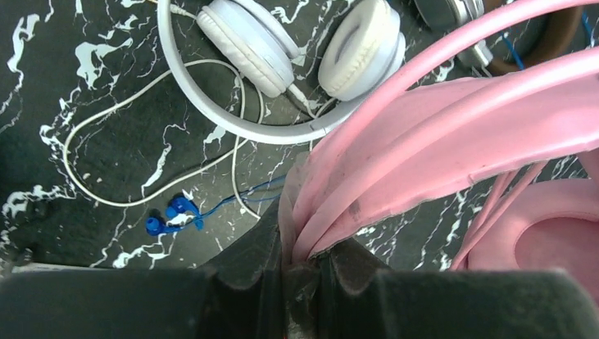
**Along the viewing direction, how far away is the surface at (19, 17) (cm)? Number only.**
29.6

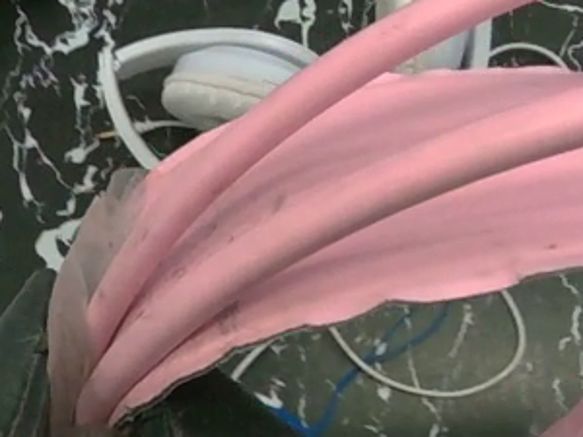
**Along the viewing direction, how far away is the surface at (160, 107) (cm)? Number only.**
49.7

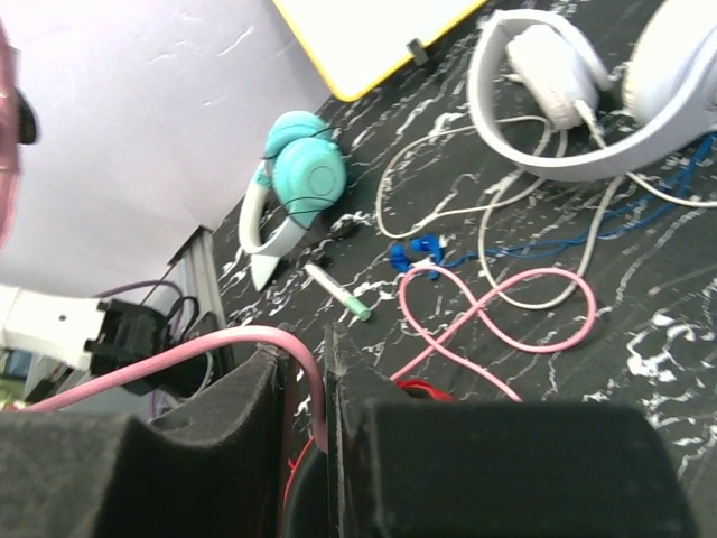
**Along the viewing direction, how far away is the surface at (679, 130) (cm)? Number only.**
31.0

